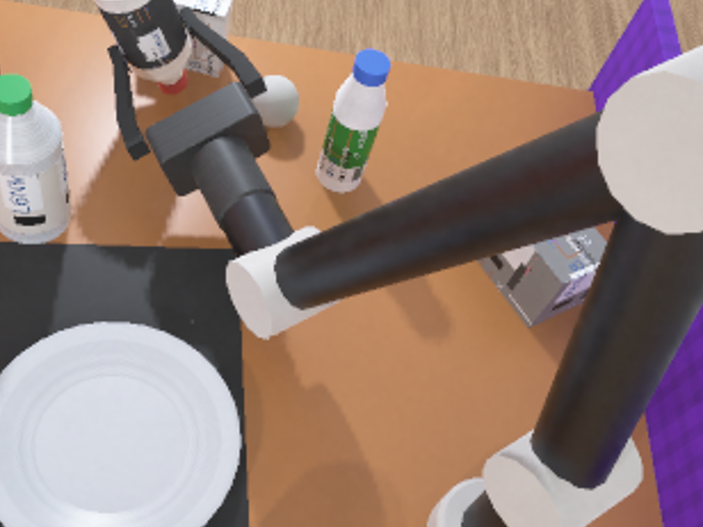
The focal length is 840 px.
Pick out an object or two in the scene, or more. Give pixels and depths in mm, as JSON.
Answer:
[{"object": "plate", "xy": [106, 443], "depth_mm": 625}, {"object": "ball", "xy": [277, 101], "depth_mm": 816}]

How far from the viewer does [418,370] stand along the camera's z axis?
0.73 meters

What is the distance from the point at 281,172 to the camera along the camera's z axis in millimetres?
824

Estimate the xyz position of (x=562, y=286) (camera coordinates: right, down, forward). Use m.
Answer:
(0.173, 0.021, 0.724)

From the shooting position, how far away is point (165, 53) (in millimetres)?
765

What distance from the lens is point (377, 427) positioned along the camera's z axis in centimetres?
69.0

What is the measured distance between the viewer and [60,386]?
2.105ft

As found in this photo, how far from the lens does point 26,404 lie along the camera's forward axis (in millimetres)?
623

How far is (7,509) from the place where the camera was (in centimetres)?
56.9

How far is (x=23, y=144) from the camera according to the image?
631 millimetres
